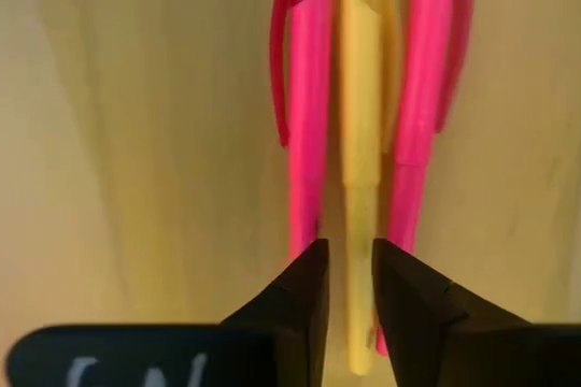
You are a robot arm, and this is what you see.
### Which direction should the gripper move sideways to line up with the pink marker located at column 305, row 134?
left

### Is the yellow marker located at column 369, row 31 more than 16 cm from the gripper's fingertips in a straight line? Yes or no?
no

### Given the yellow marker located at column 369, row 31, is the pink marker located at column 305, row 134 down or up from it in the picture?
down

